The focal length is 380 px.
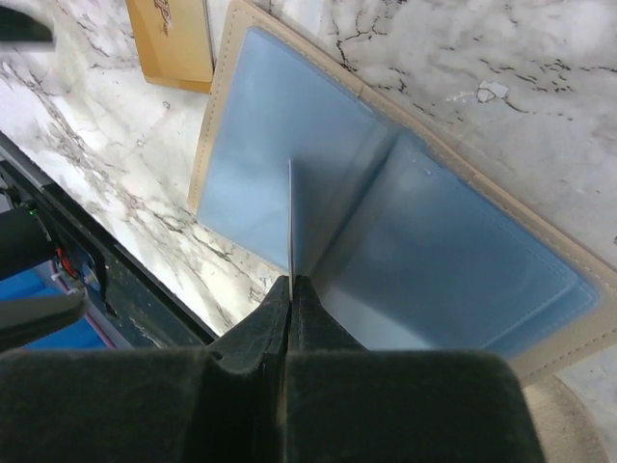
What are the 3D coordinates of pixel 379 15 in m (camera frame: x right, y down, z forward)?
(0.020, -0.063, 0.109)

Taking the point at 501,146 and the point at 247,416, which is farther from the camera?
the point at 501,146

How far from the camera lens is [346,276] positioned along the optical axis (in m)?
0.152

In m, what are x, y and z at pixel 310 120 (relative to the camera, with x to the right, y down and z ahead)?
(0.000, -0.039, 0.129)

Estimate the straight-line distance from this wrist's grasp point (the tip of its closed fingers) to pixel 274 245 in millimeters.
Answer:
28

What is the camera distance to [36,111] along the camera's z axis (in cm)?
30.4

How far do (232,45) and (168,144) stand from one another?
78 millimetres

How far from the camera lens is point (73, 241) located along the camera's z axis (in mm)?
366

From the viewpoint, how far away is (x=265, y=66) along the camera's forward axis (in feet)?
0.421

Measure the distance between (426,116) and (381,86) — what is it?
1.7 centimetres

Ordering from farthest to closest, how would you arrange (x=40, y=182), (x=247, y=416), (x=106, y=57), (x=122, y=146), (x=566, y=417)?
(x=40, y=182)
(x=122, y=146)
(x=106, y=57)
(x=566, y=417)
(x=247, y=416)

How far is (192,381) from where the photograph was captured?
1.28 inches

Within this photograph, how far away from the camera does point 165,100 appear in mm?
191

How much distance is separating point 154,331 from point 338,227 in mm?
273

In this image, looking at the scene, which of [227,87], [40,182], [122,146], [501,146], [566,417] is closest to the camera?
[501,146]

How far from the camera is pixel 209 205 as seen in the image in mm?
176

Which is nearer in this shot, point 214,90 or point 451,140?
point 451,140

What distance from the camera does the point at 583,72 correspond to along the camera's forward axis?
3.42 inches

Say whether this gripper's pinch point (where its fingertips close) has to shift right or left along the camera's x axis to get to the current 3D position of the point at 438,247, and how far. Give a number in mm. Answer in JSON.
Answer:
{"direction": "right", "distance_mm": 47}

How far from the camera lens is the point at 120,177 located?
260 millimetres

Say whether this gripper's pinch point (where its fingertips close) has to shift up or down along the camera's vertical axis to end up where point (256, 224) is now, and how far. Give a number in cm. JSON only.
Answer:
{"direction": "up", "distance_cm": 2.4}

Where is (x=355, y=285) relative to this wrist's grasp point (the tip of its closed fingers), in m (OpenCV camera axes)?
(0.024, 0.001, 0.002)

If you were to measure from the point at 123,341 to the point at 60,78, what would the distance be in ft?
0.954

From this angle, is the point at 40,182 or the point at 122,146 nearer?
the point at 122,146

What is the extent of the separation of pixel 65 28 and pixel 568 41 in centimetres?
25.7

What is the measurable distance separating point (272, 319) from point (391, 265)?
56mm

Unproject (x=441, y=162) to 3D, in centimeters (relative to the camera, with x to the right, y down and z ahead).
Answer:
(3.9, -2.1, 11.4)
